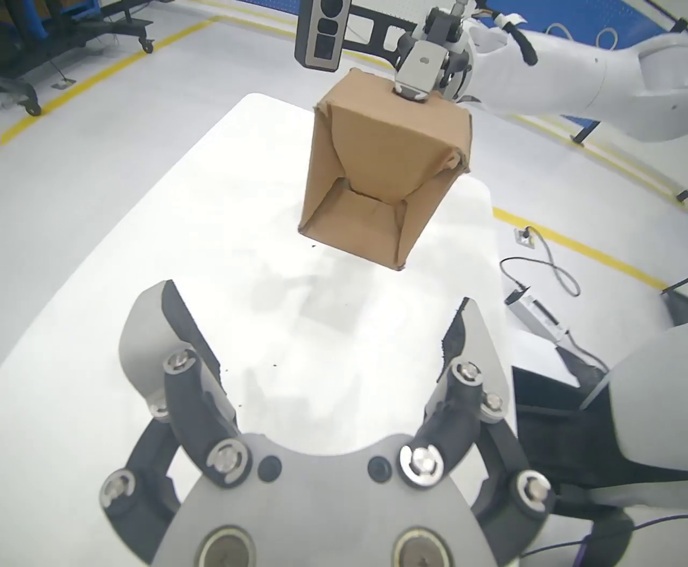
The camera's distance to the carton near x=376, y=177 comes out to 13.9 cm.
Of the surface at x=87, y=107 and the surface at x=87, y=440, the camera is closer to the surface at x=87, y=440.
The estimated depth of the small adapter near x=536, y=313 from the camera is 113.5 cm.
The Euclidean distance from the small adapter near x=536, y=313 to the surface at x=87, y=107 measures 257.9 cm.
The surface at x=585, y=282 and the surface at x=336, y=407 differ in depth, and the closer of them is the surface at x=336, y=407.
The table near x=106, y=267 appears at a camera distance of 30.7 cm.
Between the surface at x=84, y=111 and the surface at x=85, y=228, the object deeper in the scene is the surface at x=84, y=111.
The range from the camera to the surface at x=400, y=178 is 13.3 cm.
